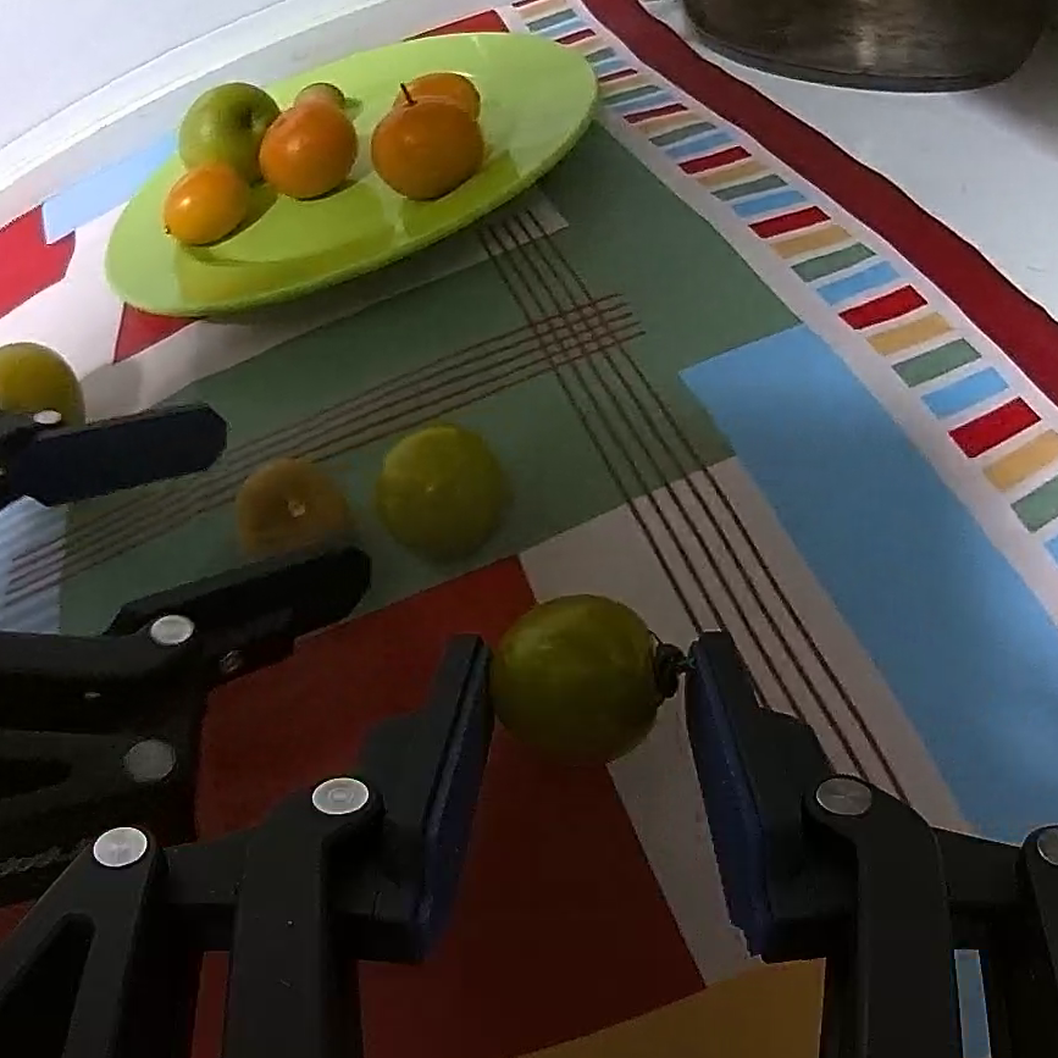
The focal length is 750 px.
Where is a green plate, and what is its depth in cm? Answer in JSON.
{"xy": [531, 161], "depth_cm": 24.1}
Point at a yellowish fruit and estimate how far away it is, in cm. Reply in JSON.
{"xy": [288, 502], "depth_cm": 15.6}
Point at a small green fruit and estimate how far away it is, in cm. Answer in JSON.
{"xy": [574, 676], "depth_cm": 10.7}
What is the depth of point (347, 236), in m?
0.257
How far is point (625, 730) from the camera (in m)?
0.110
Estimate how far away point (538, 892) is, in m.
0.118
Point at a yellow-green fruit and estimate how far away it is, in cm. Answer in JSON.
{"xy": [442, 489], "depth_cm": 15.6}
